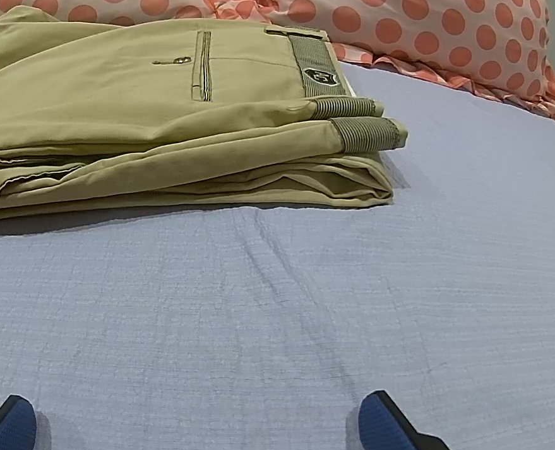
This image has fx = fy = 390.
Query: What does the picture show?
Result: Folded clothing lies on a pale bluish sheet in front of ruffled polka-dot fabric, with two blue and black gripper tips at the bottom edge.
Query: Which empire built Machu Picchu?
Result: The Inca Empire
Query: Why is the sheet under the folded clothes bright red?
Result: The sheet isn't red; it is a pale bluish-lavender colour.
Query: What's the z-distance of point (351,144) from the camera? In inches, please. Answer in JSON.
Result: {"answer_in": 7.1}
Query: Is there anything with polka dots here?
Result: Yes, at the top.
